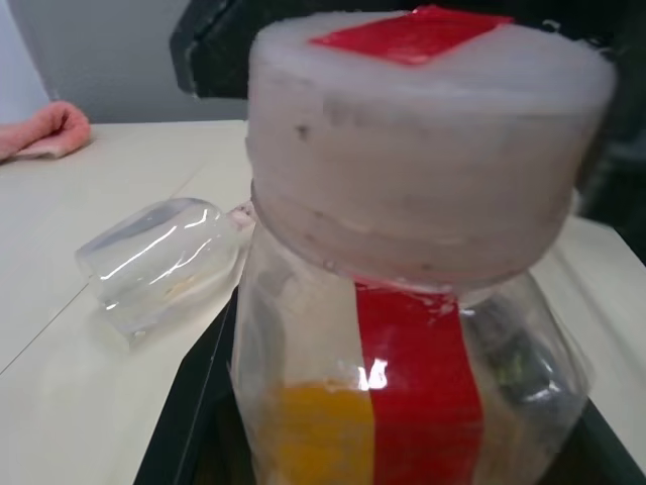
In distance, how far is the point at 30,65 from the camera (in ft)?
2.18

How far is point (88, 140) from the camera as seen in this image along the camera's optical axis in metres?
0.61

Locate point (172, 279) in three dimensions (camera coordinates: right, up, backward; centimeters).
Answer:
(-9.1, -2.0, -23.5)

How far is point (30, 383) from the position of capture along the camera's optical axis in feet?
0.74

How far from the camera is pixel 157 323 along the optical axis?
24.0 cm

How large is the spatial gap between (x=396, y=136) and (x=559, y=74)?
0.03 metres

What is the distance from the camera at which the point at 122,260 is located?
0.22 metres

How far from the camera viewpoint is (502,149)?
6.4cm

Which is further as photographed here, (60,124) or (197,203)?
(60,124)

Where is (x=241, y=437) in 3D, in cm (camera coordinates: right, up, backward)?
(-1.3, -3.0, -6.2)

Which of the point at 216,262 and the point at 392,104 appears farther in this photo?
the point at 216,262

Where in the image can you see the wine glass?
(162, 258)

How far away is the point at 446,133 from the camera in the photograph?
6.5 cm

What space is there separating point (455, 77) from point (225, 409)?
6.2cm

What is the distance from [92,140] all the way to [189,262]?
49.0 centimetres

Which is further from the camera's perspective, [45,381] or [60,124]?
[60,124]

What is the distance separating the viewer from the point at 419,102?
0.06 m

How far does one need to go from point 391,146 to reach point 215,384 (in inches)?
1.87
